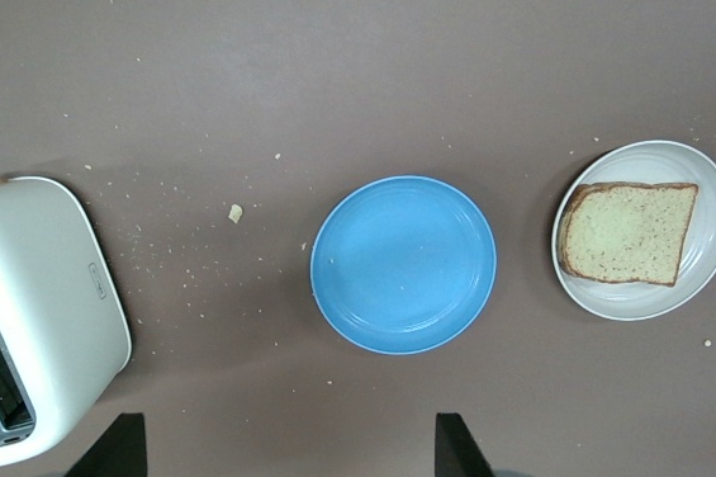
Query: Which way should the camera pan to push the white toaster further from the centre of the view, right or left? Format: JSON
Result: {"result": "right"}
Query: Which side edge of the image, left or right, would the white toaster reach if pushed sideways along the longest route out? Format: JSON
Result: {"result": "right"}
